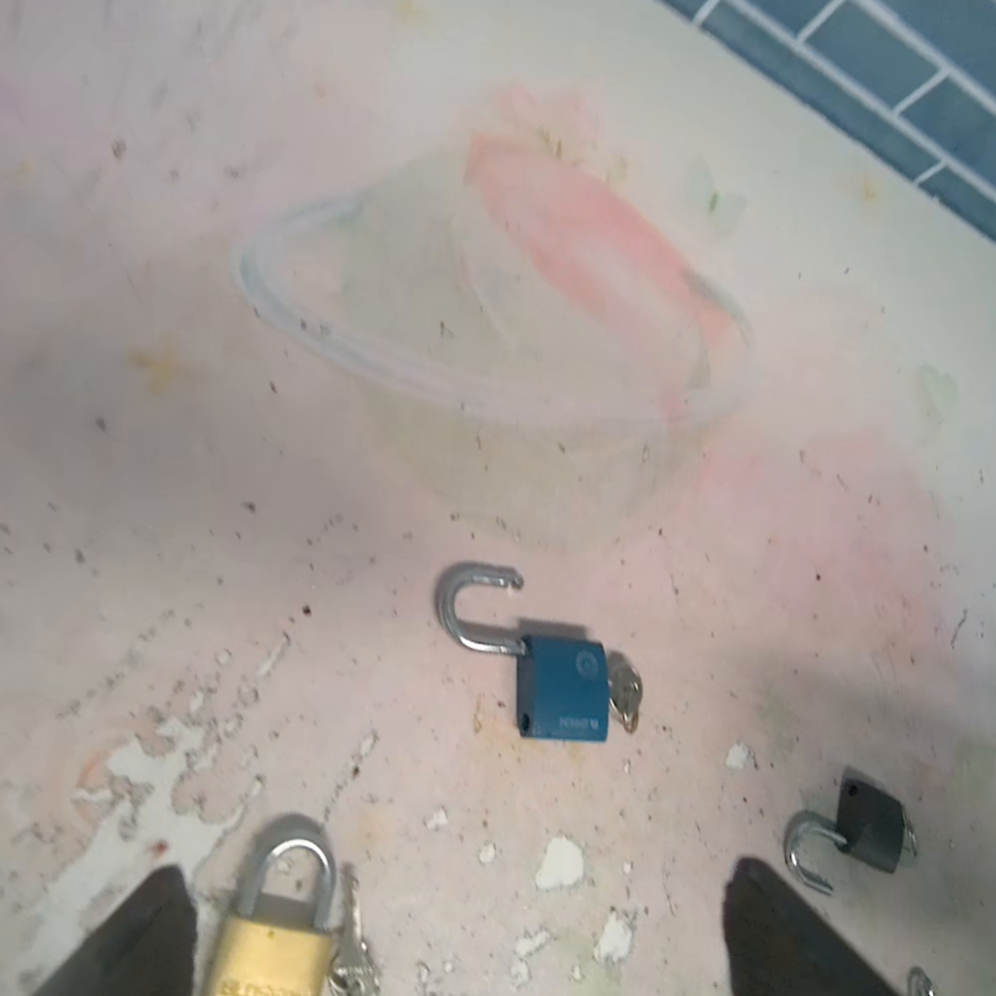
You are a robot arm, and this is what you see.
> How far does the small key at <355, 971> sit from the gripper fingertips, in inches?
6.5 in
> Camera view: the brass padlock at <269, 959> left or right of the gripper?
Left
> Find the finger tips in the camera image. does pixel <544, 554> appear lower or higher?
Higher
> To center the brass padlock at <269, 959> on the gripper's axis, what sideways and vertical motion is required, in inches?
Left by 2.2 in, down by 4.8 in
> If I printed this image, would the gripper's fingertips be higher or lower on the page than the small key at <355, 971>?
Higher
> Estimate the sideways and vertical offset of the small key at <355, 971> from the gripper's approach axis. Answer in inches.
Left by 1.2 in, down by 5.6 in
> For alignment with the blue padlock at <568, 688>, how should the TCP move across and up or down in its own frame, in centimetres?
Right by 4.8 cm, down by 9.1 cm
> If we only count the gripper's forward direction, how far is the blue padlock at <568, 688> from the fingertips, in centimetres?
14.4 cm
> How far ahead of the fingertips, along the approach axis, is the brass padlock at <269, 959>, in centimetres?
6.7 cm
